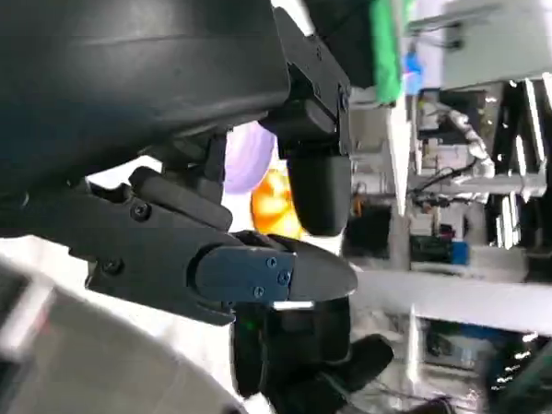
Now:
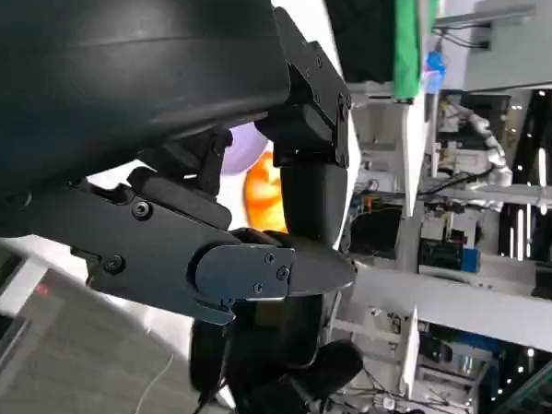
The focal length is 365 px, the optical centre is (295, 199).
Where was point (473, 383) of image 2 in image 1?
[473, 374]
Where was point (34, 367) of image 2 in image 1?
[39, 401]
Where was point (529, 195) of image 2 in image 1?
[512, 184]
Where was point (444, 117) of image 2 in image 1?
[423, 115]
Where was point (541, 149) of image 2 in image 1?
[518, 139]
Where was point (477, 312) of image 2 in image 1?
[473, 303]
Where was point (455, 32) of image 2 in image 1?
[428, 34]
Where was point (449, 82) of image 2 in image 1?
[427, 81]
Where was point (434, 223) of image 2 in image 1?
[422, 219]
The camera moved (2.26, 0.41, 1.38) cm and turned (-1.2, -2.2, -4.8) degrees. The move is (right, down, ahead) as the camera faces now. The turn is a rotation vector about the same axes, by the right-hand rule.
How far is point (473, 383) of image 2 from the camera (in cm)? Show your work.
Match in image 1: (473, 374)
Lens distortion: small
Without the rotation = (473, 374) rotated by (1.2, 2.2, 4.8) degrees = (473, 383)
Disparity in x = 473 − 473 = 0 px, too small to triangulate
Estimated depth ≈ 391.4 cm
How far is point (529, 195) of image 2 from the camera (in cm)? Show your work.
Match in image 1: (512, 184)
Lens distortion: small
Without the rotation = (512, 184) rotated by (1.2, 2.2, 4.8) degrees = (532, 195)
Disparity in x = 532 − 529 = 3 px, too small to triangulate
Estimated depth ≈ 206.6 cm
